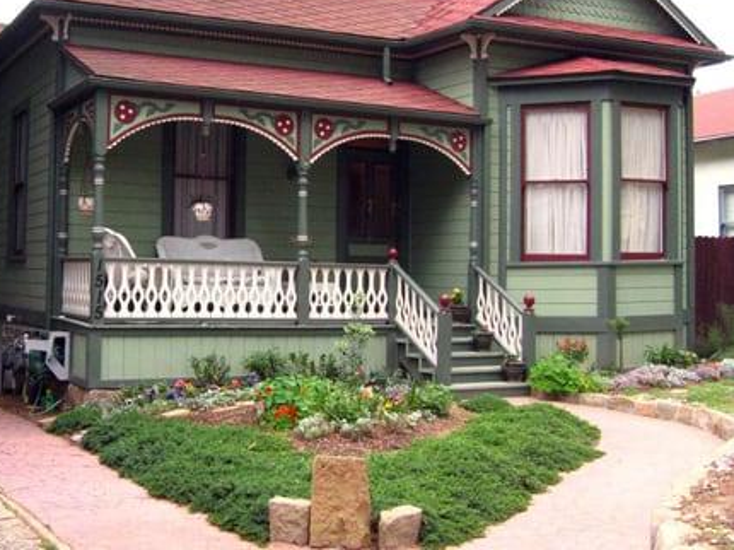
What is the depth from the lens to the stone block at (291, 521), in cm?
715.2
